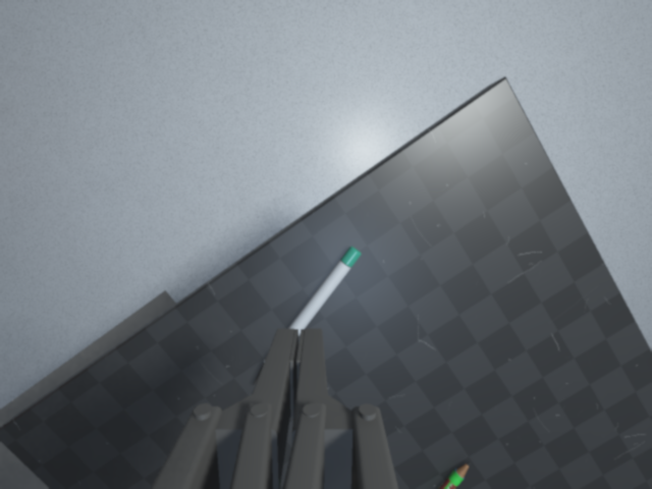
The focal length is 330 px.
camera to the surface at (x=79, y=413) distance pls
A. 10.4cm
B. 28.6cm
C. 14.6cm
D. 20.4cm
B.
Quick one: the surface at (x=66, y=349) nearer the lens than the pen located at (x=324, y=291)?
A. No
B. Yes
A.
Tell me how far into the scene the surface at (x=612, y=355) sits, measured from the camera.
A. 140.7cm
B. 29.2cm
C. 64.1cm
B.
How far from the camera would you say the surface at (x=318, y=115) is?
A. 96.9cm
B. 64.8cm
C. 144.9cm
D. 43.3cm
A.
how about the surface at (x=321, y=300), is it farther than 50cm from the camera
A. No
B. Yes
A.
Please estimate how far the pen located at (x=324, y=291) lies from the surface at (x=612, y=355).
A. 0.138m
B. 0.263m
B.
